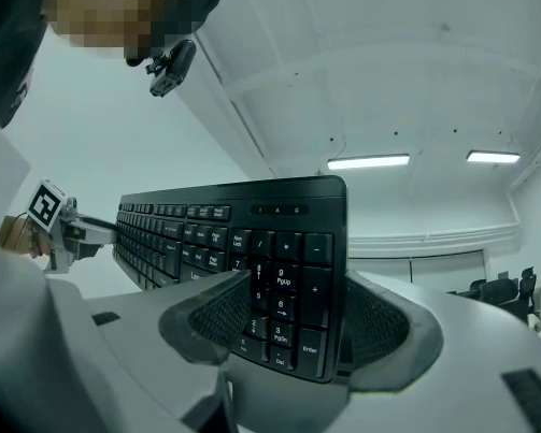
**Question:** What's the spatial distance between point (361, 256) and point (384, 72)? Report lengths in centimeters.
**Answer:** 312.0 centimeters

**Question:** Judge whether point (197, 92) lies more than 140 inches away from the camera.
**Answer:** no

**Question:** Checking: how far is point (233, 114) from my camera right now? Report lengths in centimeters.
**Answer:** 218.2 centimeters

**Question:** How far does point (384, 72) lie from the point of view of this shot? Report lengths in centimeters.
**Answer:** 123.6 centimeters

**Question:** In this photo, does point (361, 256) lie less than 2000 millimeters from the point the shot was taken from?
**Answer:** no

